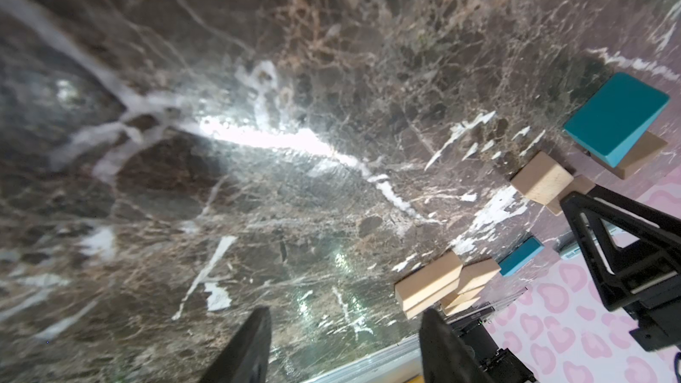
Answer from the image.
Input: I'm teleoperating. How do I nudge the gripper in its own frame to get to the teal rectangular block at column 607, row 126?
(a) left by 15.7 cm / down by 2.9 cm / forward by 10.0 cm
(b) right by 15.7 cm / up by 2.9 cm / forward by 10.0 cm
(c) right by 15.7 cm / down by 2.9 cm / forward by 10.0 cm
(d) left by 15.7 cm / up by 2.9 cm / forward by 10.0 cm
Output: b
